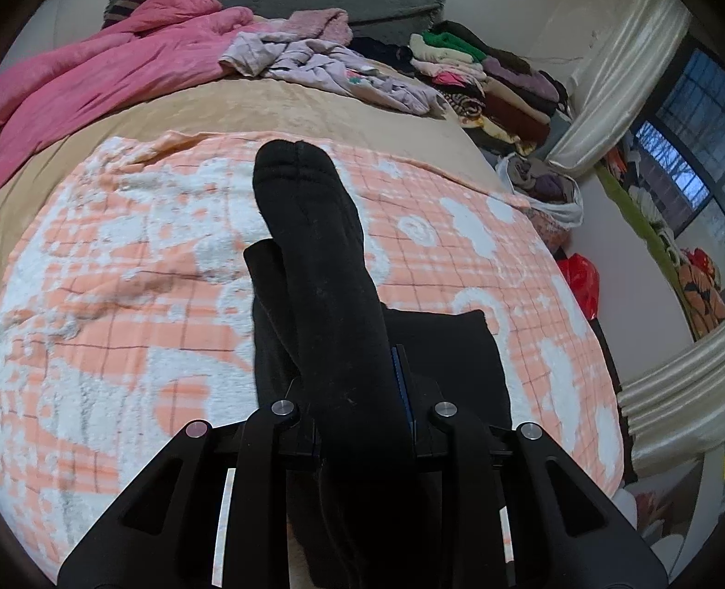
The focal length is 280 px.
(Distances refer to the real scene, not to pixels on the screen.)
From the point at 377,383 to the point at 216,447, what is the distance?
0.170 feet

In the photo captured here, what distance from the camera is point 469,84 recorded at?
111.8 centimetres

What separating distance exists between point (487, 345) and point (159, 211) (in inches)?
16.14

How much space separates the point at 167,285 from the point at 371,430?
23.8 centimetres

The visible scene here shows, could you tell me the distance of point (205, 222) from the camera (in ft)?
0.91

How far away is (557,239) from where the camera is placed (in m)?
1.27

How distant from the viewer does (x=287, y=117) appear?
0.48m

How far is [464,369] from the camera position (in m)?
0.27

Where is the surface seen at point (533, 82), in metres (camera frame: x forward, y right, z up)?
(1.123, 1.044, 1.276)

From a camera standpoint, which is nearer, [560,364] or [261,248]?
[261,248]

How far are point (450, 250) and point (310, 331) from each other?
1.160ft

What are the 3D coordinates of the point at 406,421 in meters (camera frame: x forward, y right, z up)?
(0.074, 0.012, -0.036)

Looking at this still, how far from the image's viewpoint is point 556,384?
1.077ft

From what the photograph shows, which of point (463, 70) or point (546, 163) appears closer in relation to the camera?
point (463, 70)

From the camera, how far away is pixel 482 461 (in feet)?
0.18

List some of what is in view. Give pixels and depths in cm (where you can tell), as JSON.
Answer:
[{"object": "red bag", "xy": [580, 284], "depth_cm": 115.7}, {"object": "orange-and-white checked blanket", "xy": [133, 293], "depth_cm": 19.7}, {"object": "pink duvet", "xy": [100, 76]}, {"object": "black sock", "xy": [317, 261]}]

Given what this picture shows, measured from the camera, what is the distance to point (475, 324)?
306mm

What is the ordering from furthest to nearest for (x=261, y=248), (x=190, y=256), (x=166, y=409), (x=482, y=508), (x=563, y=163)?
(x=563, y=163)
(x=190, y=256)
(x=166, y=409)
(x=261, y=248)
(x=482, y=508)
